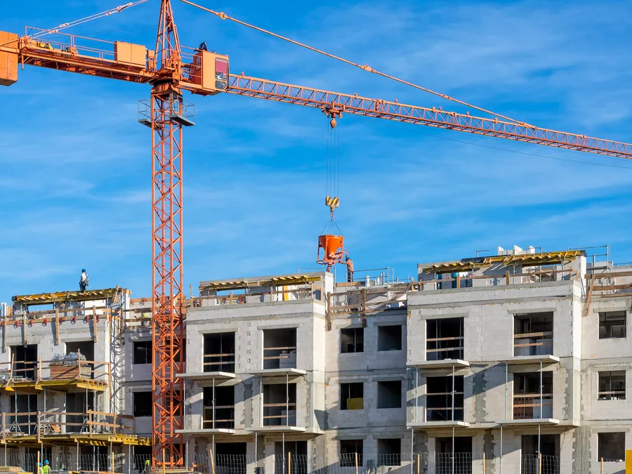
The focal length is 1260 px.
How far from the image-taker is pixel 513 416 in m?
69.7

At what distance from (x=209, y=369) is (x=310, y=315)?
8504 millimetres

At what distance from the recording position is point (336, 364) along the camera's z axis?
7594 centimetres

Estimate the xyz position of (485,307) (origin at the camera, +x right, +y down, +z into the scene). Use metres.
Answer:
(9.50, 3.93, 70.40)

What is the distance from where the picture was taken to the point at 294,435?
245 feet

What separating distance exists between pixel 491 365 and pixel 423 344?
4.24 m

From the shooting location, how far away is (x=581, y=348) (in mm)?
69595

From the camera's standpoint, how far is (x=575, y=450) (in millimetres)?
67969

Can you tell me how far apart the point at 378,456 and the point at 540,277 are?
14.1 meters

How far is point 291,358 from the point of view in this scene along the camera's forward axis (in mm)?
76247

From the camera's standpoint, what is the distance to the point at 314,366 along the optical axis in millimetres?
74687

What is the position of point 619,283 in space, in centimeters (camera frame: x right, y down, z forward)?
(1811, 277, 7510)

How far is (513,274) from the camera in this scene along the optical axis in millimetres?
73401

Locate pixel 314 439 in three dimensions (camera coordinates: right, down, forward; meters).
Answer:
(-0.10, 12.03, 74.69)

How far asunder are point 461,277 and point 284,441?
1447 cm

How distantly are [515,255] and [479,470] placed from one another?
42.9 ft

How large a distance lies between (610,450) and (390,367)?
13558 millimetres

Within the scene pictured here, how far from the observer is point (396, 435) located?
72886 millimetres
